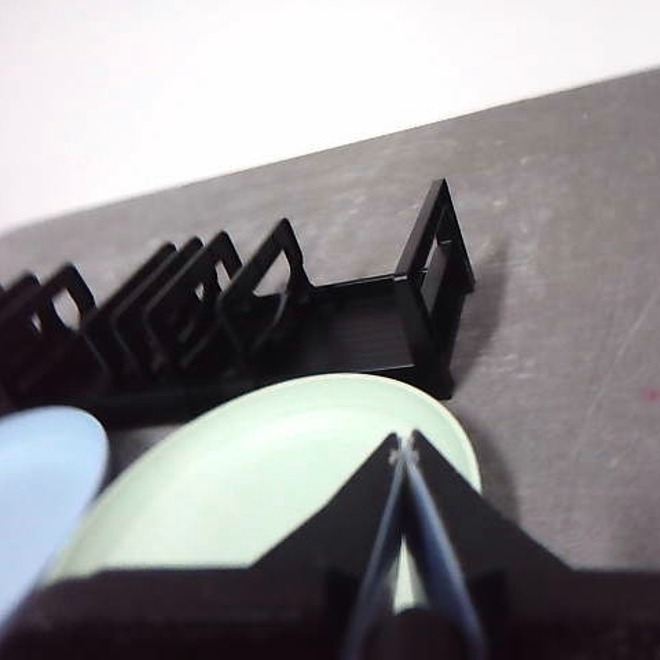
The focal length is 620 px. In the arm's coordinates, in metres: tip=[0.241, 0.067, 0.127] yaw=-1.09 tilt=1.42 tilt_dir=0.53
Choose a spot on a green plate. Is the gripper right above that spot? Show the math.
Green plate: at (239, 475)
Going straight down, the gripper lands: below the picture
Offset right in the picture ≈ -0.128 m
Offset up in the picture ≈ 0.149 m
Picture right, in the arm's axes = (cos(yaw), sin(yaw)) = (cos(-1.09), sin(-1.09)) = (0.462, -0.887)
Picture up, in the arm's axes = (-sin(yaw), cos(yaw)) = (0.887, 0.462)
Move = offset right * picture right + offset up * picture up = -0.128 * (0.462, -0.887) + 0.149 * (0.887, 0.462) = (0.073, 0.182) m
Goal = tip + move = (0.241, 0.067) + (0.073, 0.182) = (0.314, 0.249) m
Length of the move = sqrt(0.073^2 + 0.182^2) = 0.196 m
Lined up (within 0.02 m)? 0.196 >= 0.02, so no
